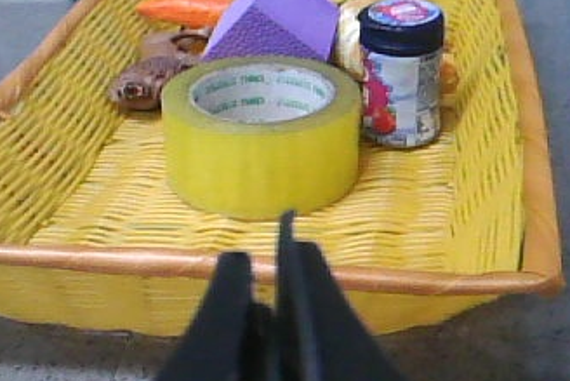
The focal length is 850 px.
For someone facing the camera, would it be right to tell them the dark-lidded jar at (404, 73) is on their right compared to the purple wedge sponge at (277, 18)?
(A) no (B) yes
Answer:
(A) no
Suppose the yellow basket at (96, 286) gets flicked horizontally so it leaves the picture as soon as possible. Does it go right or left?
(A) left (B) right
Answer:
(A) left
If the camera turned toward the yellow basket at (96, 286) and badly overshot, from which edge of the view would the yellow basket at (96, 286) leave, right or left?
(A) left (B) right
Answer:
(B) right
